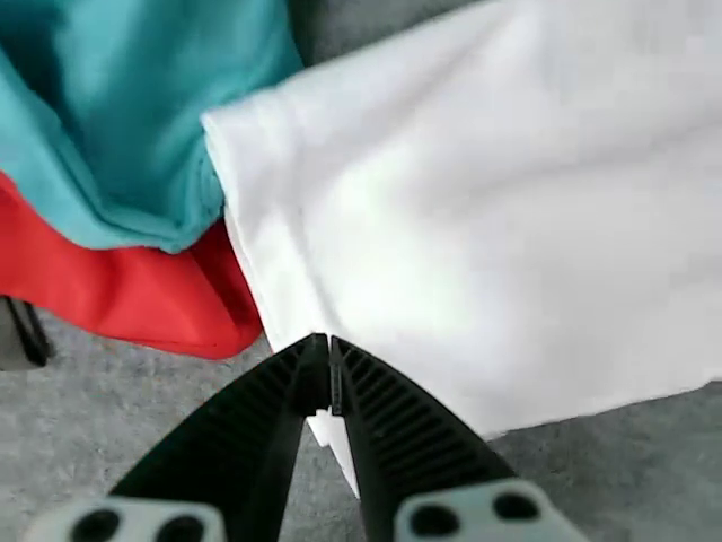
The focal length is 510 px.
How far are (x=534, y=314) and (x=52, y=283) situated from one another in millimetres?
158

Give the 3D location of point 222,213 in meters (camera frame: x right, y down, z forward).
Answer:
(-0.039, -0.016, 0.159)

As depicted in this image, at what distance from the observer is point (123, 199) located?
0.390ft

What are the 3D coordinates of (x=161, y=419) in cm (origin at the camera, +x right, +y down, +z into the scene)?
(-7.3, 6.1, 20.4)

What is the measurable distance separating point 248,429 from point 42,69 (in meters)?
0.081

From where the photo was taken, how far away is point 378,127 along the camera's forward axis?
0.150 metres

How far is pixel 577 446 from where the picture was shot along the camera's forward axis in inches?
8.33

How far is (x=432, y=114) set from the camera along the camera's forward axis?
0.501 ft

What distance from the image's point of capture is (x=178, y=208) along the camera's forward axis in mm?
130

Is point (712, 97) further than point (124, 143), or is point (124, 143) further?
point (712, 97)

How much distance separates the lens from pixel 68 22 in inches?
3.90

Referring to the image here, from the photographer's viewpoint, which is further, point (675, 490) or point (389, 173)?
point (675, 490)

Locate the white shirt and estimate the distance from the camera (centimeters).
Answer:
(485, 204), 16.6 centimeters

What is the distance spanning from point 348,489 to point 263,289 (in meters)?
0.104

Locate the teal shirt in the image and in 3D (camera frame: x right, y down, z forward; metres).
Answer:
[113, 112], at (-0.050, -0.032, 0.110)

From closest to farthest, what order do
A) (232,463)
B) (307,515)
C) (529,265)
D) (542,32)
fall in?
(232,463), (542,32), (529,265), (307,515)

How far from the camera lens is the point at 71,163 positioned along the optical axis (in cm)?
10.5

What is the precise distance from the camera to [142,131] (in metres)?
0.117
